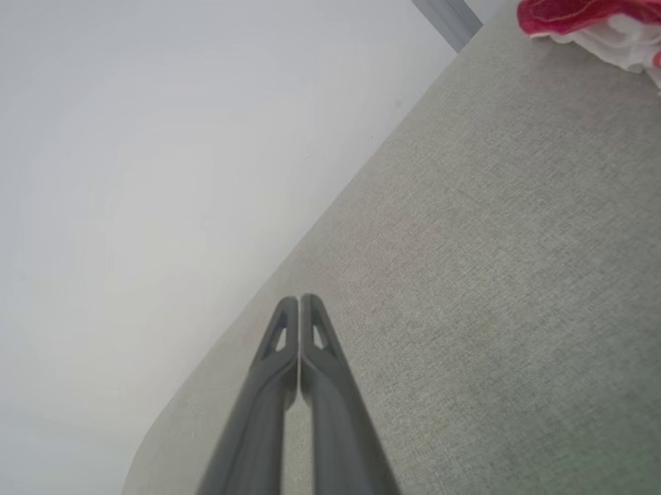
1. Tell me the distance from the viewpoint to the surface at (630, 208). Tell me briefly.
Approximately 6.1 inches.
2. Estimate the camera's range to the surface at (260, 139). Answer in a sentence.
I'd estimate 21.7 inches.
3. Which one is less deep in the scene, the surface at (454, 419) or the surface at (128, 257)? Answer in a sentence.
The surface at (454, 419) is the nearer one.
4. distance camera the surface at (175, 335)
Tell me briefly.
Approximately 28.1 inches.
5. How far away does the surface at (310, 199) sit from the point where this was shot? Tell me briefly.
Around 24.4 inches.
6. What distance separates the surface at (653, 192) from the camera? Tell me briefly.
Roughly 6.0 inches from the viewpoint.
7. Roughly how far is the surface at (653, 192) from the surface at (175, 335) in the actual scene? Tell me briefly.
Close to 30.2 inches.
